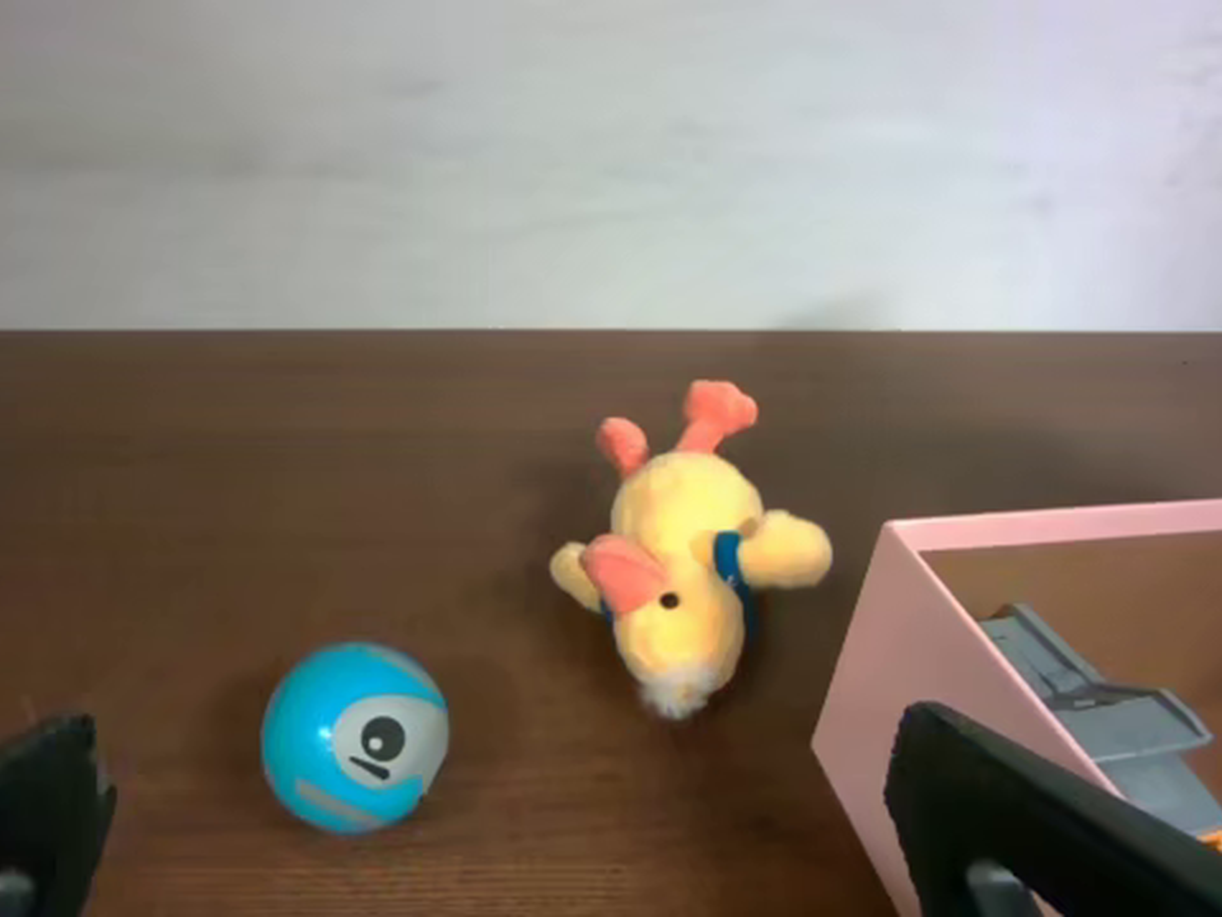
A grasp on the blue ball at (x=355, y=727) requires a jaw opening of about two inches.
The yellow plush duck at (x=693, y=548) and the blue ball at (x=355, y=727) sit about six inches from each other.
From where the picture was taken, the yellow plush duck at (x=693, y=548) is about thirteen inches away.
